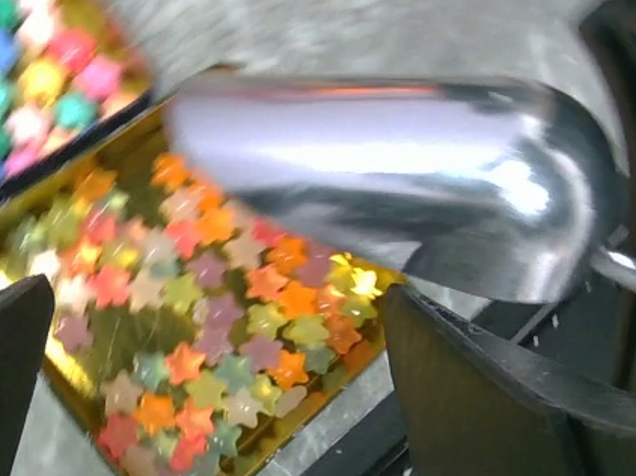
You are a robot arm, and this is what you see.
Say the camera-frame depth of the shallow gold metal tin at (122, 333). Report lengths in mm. 311 mm
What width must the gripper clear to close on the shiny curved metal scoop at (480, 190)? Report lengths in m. 0.046 m
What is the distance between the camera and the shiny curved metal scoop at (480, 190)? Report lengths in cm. 13.0 cm
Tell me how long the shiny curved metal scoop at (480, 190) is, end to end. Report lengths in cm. 9.3 cm
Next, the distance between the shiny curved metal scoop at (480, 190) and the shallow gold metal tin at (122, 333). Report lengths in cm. 22.4 cm
